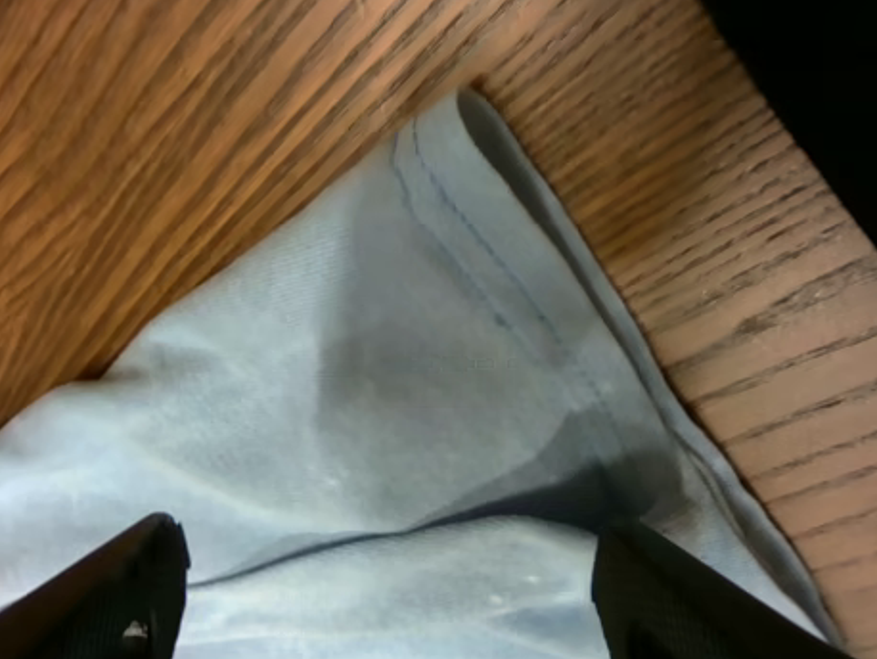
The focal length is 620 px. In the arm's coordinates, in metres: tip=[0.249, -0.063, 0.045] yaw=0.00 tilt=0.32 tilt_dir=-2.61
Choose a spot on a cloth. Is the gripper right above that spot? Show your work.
Cloth: at (391, 412)
Spot straight below the gripper: (454, 357)
Offset right in the image: about -0.013 m
Offset up in the image: about -0.018 m
Image right, in the arm's axes = (cos(yaw), sin(yaw)) = (cos(0.00), sin(0.00)) = (1.000, 0.000)
Image up, in the arm's axes = (-sin(yaw), cos(yaw)) = (0.000, 1.000)
Move = offset right * image right + offset up * image up = -0.013 * (1.000, 0.000) + (-0.018) * (0.000, 1.000) = (-0.013, -0.018) m
Goal = tip + move = (0.249, -0.063) + (-0.013, -0.018) = (0.236, -0.081) m
Distance to move = sqrt((-0.013)^2 + (-0.018)^2) = 0.022 m
Lined up (within 0.02 m)? 0.022 >= 0.02, so no
